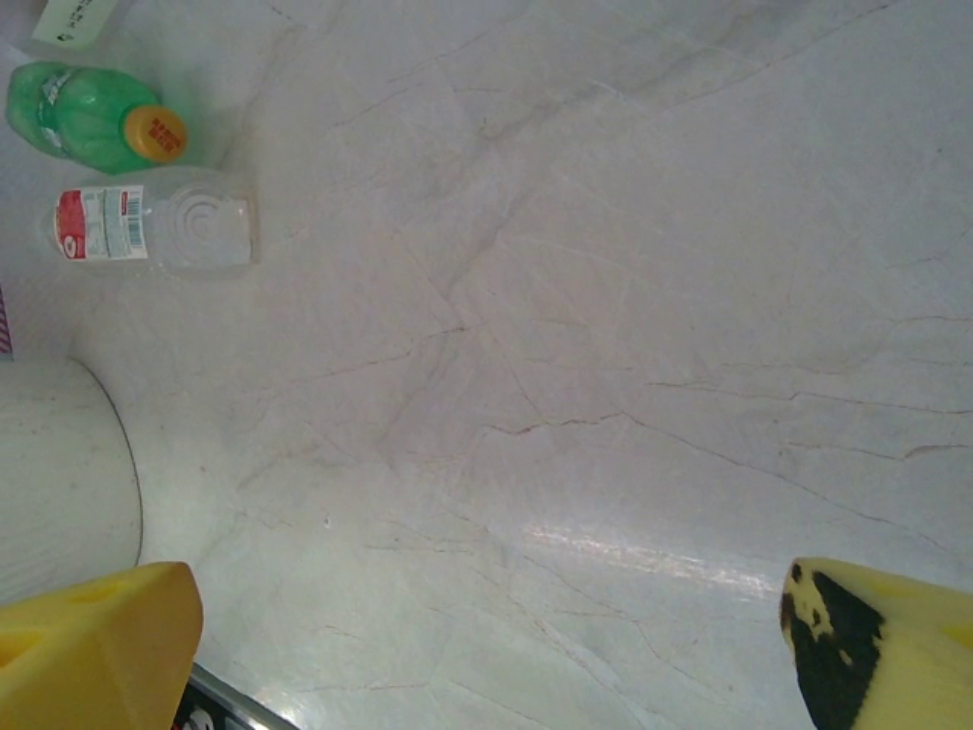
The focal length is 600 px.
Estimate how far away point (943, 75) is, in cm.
16.0
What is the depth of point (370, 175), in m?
0.29
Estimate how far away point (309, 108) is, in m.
0.31
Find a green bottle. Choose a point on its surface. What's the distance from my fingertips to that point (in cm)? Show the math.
Where the fingertips would meet: pixel (488, 592), depth: about 9.3 cm
Green bottle: pixel (96, 117), depth: about 34.4 cm
Ahead = object depth - fingertip depth = 34.4 - 9.3 = 25.1 cm
Right of the fingertips: about -22.4 cm
Down from the fingertips: about -18.0 cm
Distance = sqrt(ahead^2 + right^2 + down^2) = sqrt(25.1^2 + (-22.4)^2 + (-18.0)^2) = 38.2 cm
